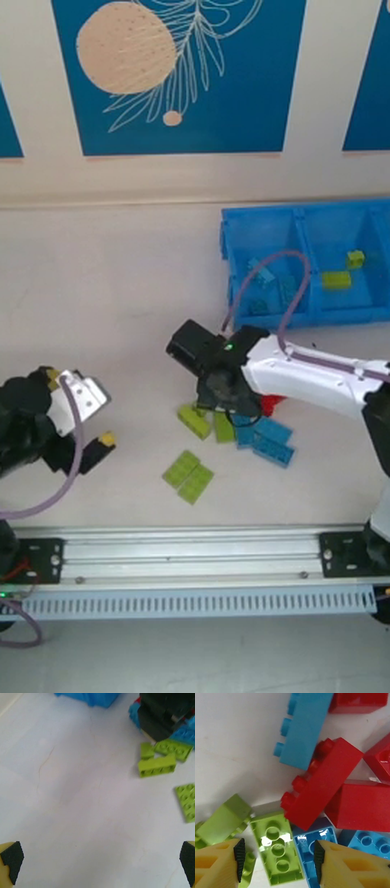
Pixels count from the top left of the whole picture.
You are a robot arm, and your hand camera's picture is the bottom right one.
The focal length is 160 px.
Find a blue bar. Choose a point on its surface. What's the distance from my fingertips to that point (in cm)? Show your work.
Where the fingertips would meet: pixel (280, 847), depth ~ 9.4 cm
Blue bar: pixel (304, 729), depth ~ 9.8 cm
Ahead = object depth - fingertip depth = 9.8 - 9.4 = 0.4 cm
Right of the fingertips ~ 1.5 cm
Down from the fingertips ~ -7.1 cm
Straight-line distance = sqrt(ahead**2 + right**2 + down**2) = sqrt(0.4**2 + 1.5**2 + (-7.1)**2) = 7.3 cm
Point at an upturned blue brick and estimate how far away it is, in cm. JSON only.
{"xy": [311, 841], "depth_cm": 12.3}
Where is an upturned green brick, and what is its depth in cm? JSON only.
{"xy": [276, 851], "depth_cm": 13.9}
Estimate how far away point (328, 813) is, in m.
0.128
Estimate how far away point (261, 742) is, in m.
0.130
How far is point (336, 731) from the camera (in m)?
0.127
